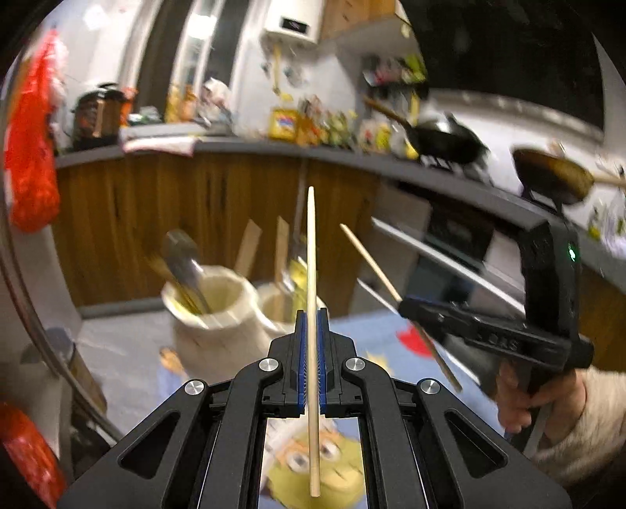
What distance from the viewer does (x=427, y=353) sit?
1.196 feet

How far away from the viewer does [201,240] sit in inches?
38.43

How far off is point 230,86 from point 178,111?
428 mm

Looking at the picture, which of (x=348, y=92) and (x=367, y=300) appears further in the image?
(x=348, y=92)

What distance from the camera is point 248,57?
1.080 m

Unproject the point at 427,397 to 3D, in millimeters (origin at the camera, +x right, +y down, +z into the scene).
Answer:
(36, 44, 61)

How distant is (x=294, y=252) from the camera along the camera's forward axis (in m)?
0.300

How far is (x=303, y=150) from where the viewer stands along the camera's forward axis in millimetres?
989

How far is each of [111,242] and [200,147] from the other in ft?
1.786

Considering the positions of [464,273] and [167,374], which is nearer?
[167,374]

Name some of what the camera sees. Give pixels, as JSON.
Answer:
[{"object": "chopstick", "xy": [310, 243]}]

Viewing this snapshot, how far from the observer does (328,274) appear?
1.008 meters

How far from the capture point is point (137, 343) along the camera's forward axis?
798 millimetres

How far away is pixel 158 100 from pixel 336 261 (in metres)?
1.457

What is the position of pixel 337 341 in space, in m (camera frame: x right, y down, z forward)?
(0.010, 0.034, 0.095)

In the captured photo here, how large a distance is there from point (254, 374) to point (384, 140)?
144.2 centimetres

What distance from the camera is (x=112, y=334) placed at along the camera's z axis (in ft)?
2.568

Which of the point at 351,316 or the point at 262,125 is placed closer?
the point at 351,316
